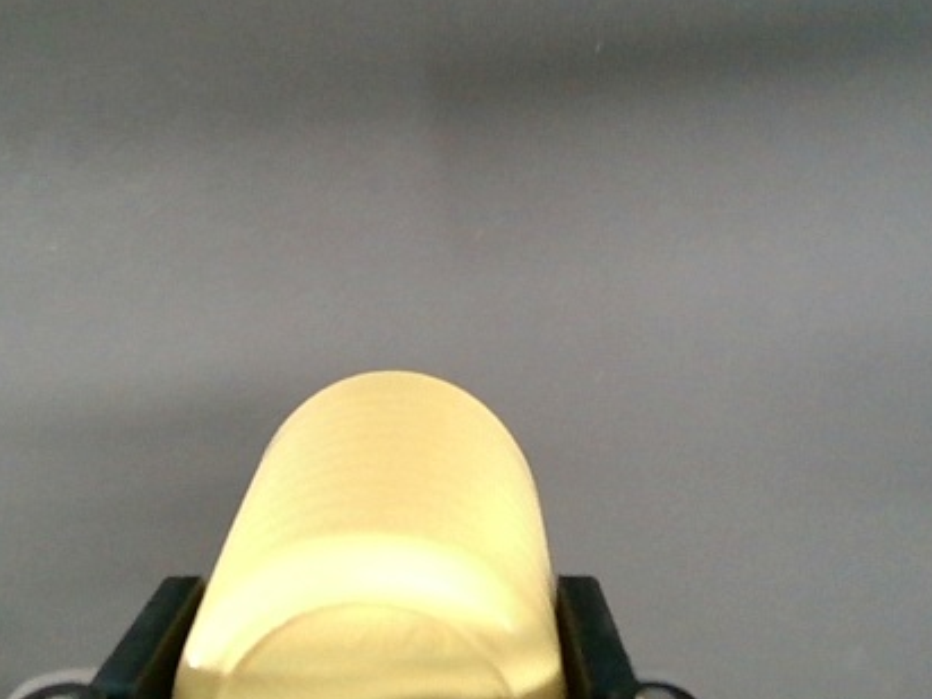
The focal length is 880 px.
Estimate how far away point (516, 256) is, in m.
0.445
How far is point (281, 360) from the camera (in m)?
0.461
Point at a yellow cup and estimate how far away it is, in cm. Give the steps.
Location: (372, 688)
Edges: (197, 616), (553, 616)
Span in pixels = 553 - 197 = 356 px
Actual span: about 5.5 cm
Depth = focal length * actual span / span in pixels = 880 * 5.5 / 356 = 13.6 cm
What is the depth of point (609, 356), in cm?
44.9
